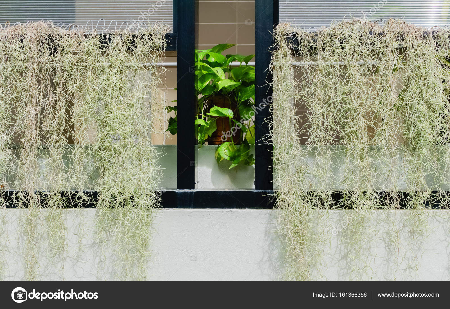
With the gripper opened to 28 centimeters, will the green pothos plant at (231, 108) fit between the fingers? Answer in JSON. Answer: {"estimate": false}
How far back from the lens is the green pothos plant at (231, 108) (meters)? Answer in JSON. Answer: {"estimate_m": 1.883}
